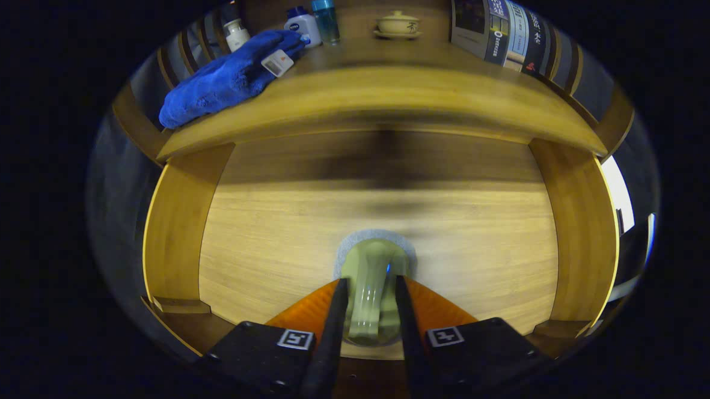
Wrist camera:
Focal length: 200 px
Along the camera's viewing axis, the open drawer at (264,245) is 8.4 in out.
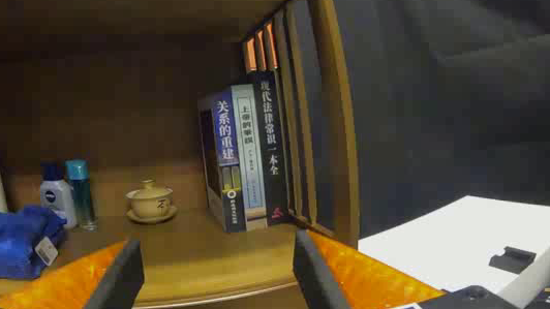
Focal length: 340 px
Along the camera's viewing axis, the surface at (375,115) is 48.8 in out.
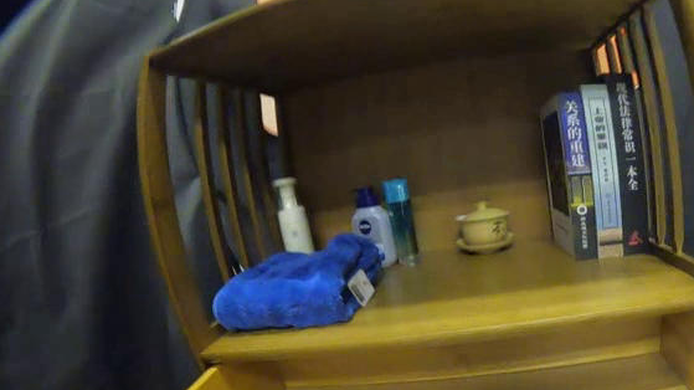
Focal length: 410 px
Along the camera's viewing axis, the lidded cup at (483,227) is 22.9 in out.
